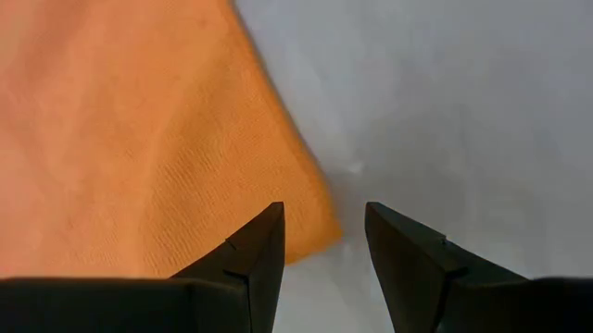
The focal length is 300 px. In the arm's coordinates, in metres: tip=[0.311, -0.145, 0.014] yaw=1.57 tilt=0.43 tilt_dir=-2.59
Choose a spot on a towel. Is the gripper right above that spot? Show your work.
Towel: at (153, 151)
Spot straight below the gripper: (334, 213)
Gap right in the picture ≈ -0.089 m
Gap up in the picture ≈ 0.029 m
Picture right, in the arm's axes = (cos(yaw), sin(yaw)) = (cos(1.57), sin(1.57)) = (0.001, 1.000)
Picture up, in the arm's axes = (-sin(yaw), cos(yaw)) = (-1.000, 0.001)
Move = gap right * picture right + gap up * picture up = -0.089 * (0.001, 1.000) + 0.029 * (-1.000, 0.001) = (-0.029, -0.089) m
New position = tip + move = (0.311, -0.145) + (-0.029, -0.089) = (0.282, -0.234) m
Length of the move = sqrt((-0.029)^2 + (-0.089)^2) = 0.094 m
Lined up (within 0.02 m)? 0.094 >= 0.02, so no
